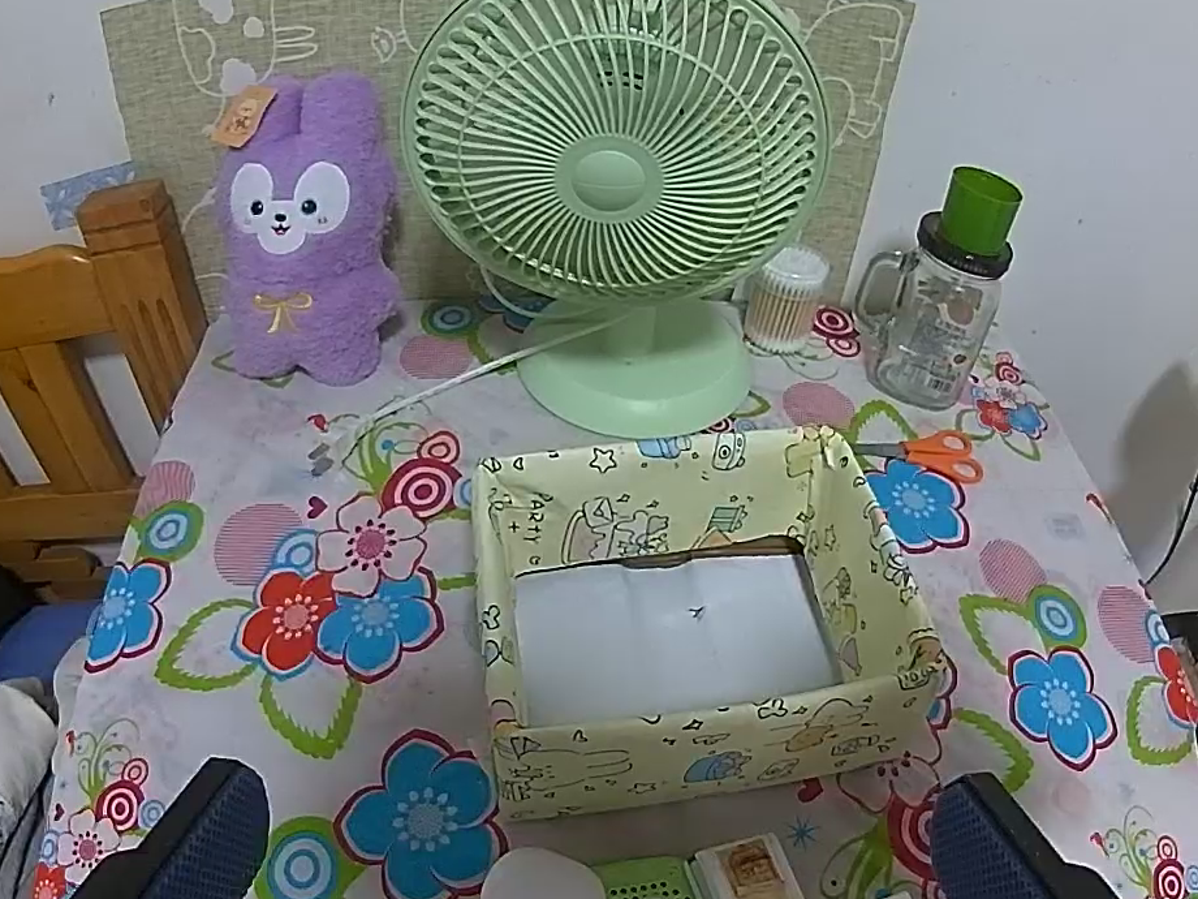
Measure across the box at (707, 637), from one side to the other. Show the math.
True size ≈ 17.6 cm
Opposite edges: (684, 437), (725, 790)
Size in pixels = √((725 - 684)² + (790 - 437)²) = 355 px
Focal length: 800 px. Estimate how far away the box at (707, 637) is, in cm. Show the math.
Depth = focal length · true size / size in pixels = 800 · 17.6 / 355 = 39.7 cm
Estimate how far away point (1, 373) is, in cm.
58.9
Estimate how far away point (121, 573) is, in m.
0.451
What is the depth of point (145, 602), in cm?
43.9
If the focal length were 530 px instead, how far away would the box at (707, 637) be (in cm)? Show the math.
Depth = focal length · true size / size in pixels = 530 · 17.6 / 355 = 26.3 cm
